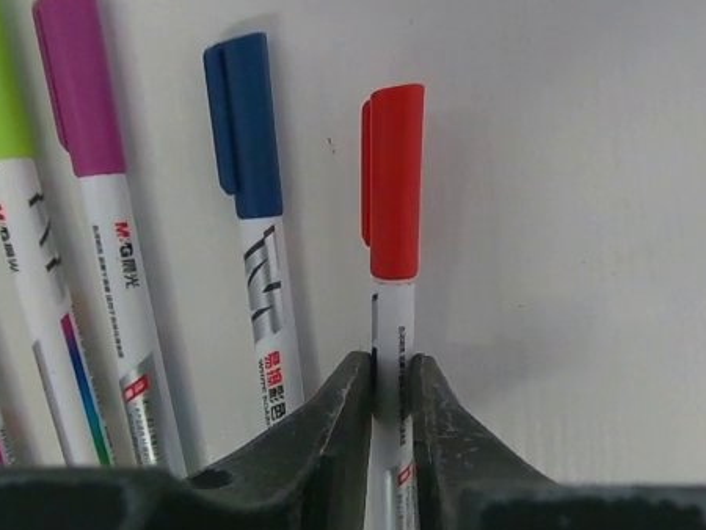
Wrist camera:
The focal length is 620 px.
> In the wrist camera image, does the blue-capped pen at (245, 124) need to be moved right or left to be at the purple-capped pen at (77, 77)?
left
> would the gripper's fingertips end up beyond the blue-capped pen at (245, 124) after going 3.3 inches forward? Reply YES or NO.
YES.
> Which side of the image would the purple-capped pen at (77, 77) move toward on its way to the red-capped pen at (393, 179), the left or the right?
right
> To land on the purple-capped pen at (77, 77), should the red-capped pen at (393, 179) move up or down on screen?
up
